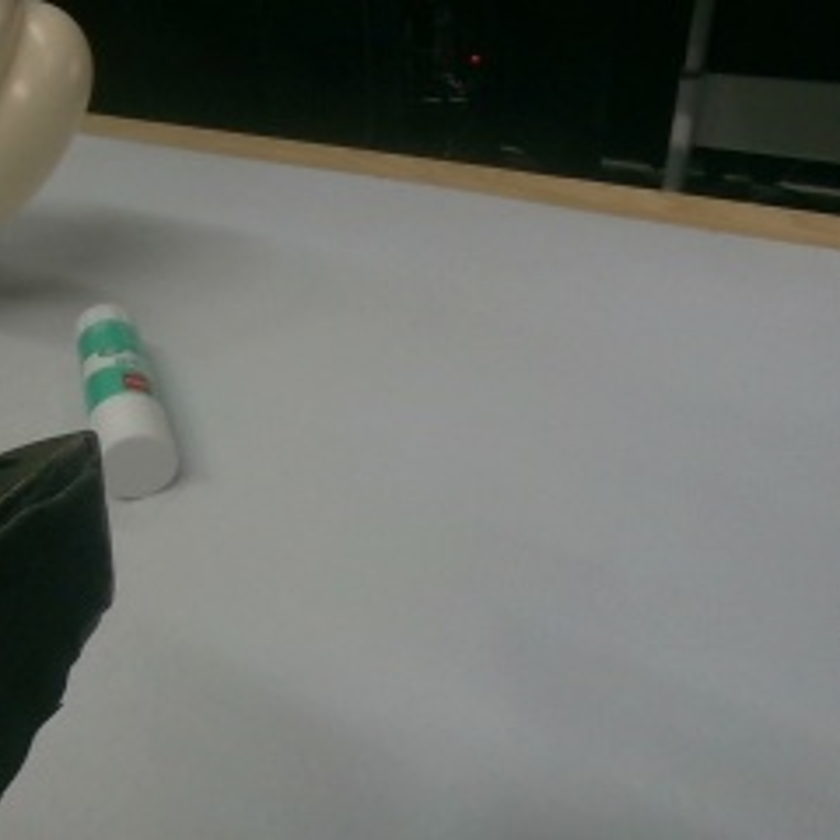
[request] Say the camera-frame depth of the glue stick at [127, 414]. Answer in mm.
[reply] 247 mm
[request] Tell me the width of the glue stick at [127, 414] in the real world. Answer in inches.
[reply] 0.8 in
